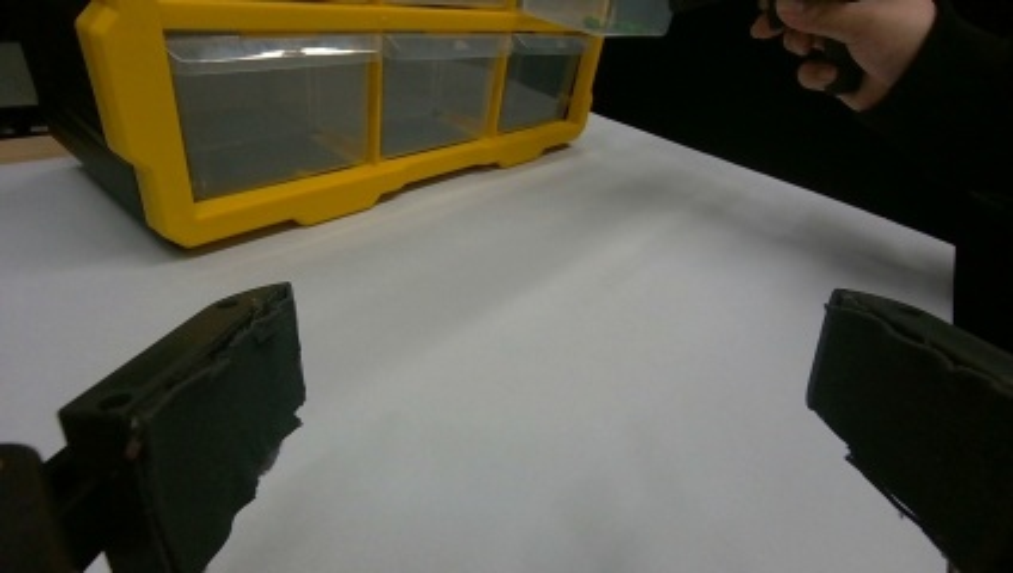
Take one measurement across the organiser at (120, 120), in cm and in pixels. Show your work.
True span ≈ 40.7 cm
Edge pixels: (51, 124), (584, 124)
Span in pixels = 584 - 51 = 533 px
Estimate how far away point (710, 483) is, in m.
0.21
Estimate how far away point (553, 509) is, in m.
0.19
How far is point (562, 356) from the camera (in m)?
0.26
